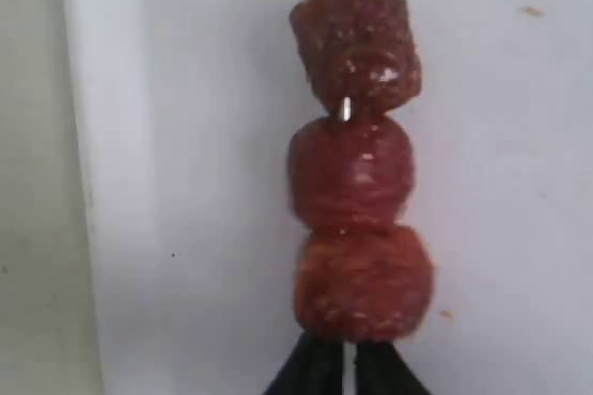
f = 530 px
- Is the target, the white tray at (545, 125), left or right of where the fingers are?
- That's right.
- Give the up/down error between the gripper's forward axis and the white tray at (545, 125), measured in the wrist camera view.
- Estimate: 0.055 m up.
